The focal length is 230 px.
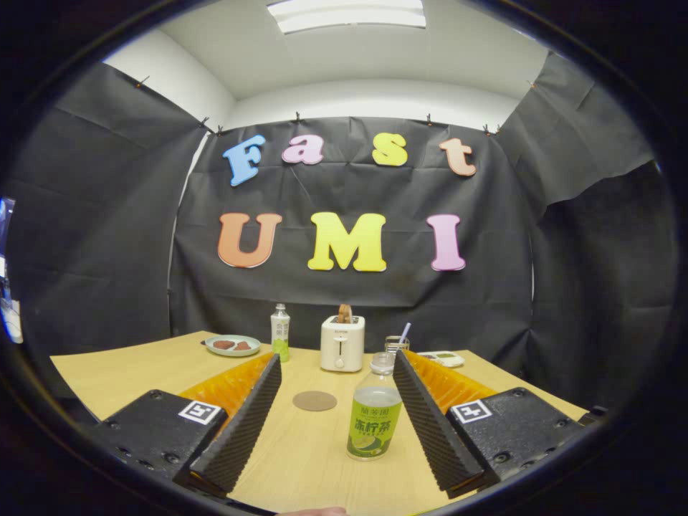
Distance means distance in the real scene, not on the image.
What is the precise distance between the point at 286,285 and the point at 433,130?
3.973ft

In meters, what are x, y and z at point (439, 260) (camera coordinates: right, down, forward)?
(0.390, 0.010, 0.885)

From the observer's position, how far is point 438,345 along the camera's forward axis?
0.817 meters

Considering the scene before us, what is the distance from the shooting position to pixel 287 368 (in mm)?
564

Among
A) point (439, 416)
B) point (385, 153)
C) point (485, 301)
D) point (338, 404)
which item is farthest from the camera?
point (385, 153)

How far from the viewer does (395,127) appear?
41.54 inches

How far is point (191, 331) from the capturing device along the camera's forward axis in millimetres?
882

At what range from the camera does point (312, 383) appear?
0.470 m

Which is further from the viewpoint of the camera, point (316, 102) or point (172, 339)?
point (316, 102)

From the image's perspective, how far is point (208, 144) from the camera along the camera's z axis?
3.658ft

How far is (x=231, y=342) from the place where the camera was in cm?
68.1

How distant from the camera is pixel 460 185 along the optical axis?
0.944 m

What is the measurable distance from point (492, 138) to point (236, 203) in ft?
4.920

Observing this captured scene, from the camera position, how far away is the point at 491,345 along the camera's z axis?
0.764 m

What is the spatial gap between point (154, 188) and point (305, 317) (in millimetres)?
1072

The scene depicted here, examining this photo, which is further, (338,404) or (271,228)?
(271,228)

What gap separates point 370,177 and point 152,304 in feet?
4.103

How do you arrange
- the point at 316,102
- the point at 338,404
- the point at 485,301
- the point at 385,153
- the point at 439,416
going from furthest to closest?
the point at 316,102 → the point at 385,153 → the point at 485,301 → the point at 338,404 → the point at 439,416

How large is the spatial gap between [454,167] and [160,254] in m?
1.530

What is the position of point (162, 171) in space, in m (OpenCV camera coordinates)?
(-0.969, -0.542, 0.853)

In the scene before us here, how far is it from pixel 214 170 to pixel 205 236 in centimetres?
47.7

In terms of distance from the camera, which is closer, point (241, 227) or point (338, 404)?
point (338, 404)

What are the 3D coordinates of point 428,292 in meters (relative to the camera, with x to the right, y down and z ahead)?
(0.334, 0.156, 0.864)
